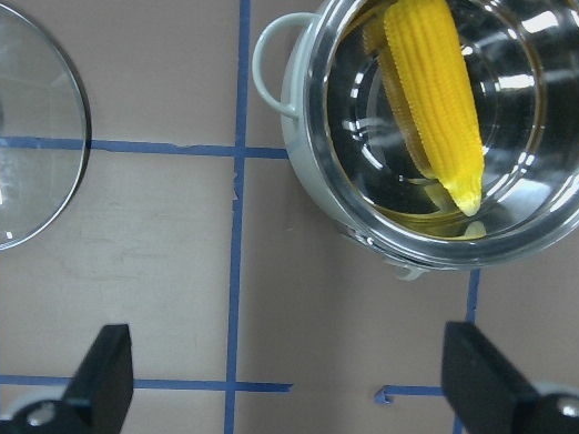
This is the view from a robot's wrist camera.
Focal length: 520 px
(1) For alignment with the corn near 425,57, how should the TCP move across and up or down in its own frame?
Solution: 0.113 m to the right / 0.103 m up.
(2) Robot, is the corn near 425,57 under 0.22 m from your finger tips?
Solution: No.
